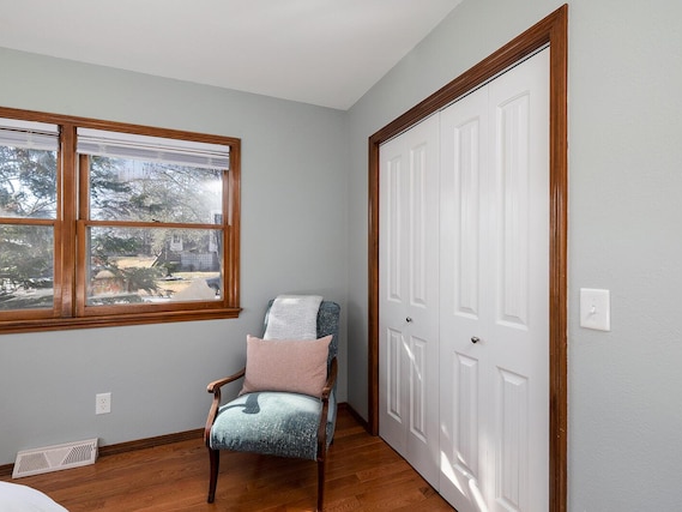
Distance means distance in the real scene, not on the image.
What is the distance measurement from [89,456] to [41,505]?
1.53 metres

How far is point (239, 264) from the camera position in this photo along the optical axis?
8.54 ft

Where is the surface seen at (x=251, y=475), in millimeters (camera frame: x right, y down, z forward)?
(-531, 1290, 2040)

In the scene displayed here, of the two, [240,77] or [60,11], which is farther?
[240,77]

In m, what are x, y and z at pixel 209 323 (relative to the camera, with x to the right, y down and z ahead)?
(-0.97, 0.49, 2.53)

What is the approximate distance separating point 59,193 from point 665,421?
3.07 metres

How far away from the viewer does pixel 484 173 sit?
1.62m

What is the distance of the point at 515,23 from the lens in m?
1.43

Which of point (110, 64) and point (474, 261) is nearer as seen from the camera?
point (474, 261)

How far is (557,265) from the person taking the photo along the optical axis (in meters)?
1.25

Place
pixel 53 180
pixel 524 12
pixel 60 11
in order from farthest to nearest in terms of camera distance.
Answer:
pixel 53 180 > pixel 60 11 > pixel 524 12

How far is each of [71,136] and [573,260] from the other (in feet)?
9.21

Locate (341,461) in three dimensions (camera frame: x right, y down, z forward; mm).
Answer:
(-3, 1294, 2201)

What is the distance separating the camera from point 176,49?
6.83 feet

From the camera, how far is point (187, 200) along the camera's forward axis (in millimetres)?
2539

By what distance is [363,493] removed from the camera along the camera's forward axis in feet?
6.24

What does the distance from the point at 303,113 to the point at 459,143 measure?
1.49 metres

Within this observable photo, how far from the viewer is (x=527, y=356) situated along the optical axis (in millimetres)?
1409

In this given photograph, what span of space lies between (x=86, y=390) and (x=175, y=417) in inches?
23.2

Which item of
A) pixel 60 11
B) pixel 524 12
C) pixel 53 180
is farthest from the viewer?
pixel 53 180

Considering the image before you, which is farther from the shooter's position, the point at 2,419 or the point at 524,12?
the point at 2,419

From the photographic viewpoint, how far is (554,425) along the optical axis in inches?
49.9

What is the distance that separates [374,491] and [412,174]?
183cm
